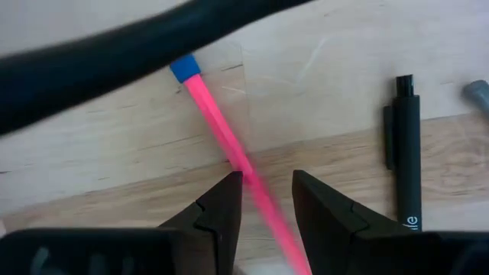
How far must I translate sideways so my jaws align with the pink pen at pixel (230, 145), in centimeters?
1.7 centimeters left, roughly.
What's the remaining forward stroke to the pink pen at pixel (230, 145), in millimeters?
Roughly 7 millimeters ahead of the tips.
